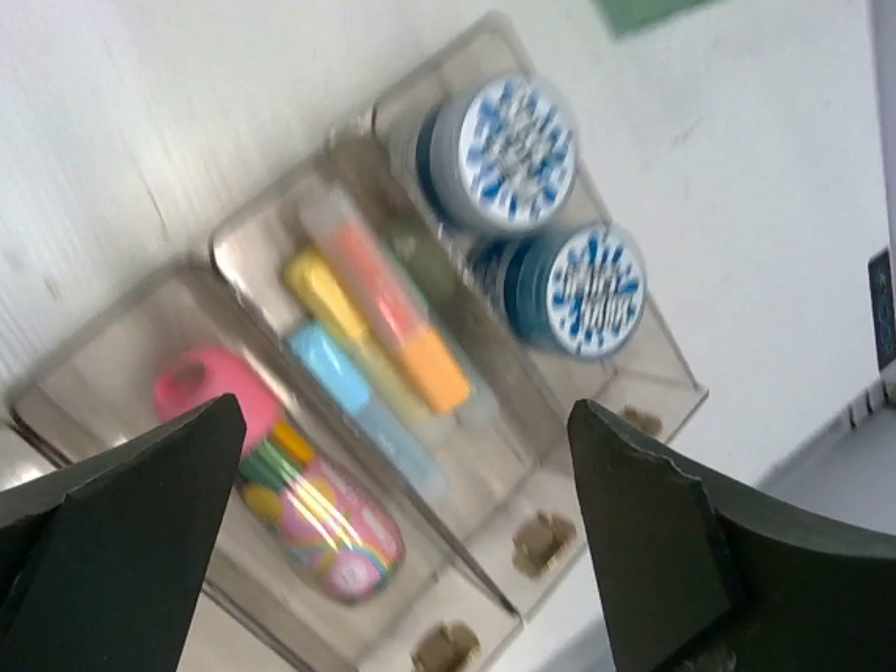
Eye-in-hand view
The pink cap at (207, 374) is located 0.121 m from the end effector's fingertips.
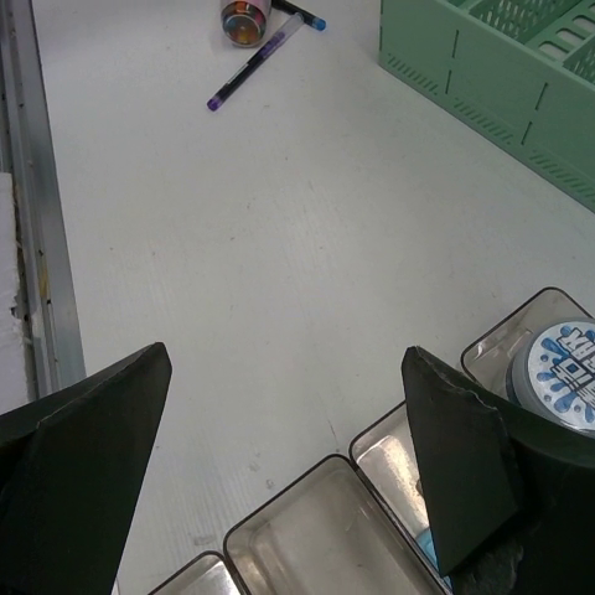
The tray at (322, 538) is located 0.190 m from the end effector's fingertips.
